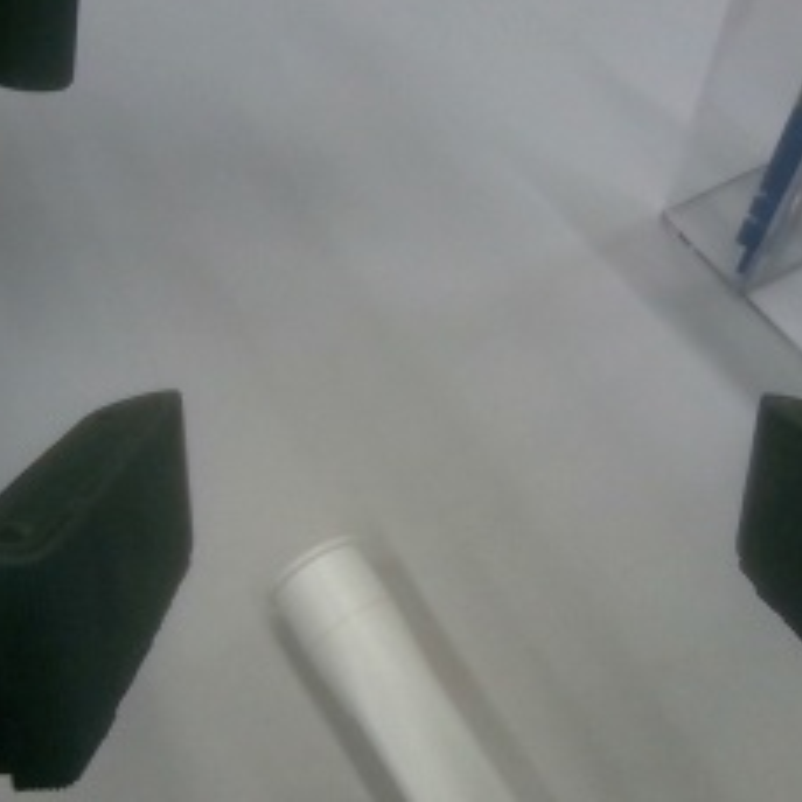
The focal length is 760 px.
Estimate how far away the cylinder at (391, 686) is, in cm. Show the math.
Actual size ≈ 2.1 cm
Edges: (349, 713), (429, 663)
Size in the image = √((429 - 349)² + (713 - 663)²) = 94 px
Distance from the camera = focal length × actual size / size in the image = 760 × 2.1 / 94 = 17.0 cm
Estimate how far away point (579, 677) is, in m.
0.187
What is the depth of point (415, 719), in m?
0.164
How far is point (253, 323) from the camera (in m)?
0.248
